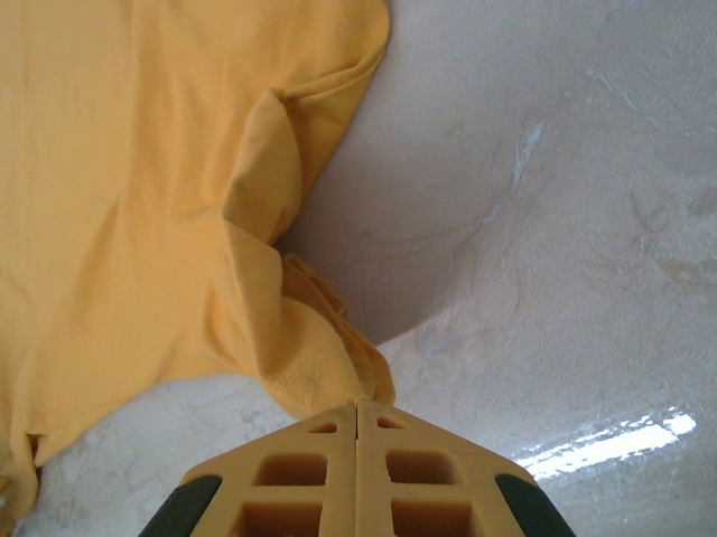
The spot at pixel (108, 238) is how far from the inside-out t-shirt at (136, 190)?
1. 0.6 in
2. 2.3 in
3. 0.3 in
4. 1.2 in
2. 2.3 in
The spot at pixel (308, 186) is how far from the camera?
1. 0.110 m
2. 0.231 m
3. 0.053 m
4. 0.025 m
2. 0.231 m
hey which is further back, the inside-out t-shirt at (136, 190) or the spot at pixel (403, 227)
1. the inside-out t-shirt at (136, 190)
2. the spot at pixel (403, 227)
1. the inside-out t-shirt at (136, 190)
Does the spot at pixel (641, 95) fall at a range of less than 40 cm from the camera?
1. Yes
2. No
1. Yes
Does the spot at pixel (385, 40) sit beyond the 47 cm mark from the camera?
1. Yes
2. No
2. No
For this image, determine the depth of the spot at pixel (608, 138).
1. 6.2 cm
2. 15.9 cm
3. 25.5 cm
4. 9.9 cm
2. 15.9 cm
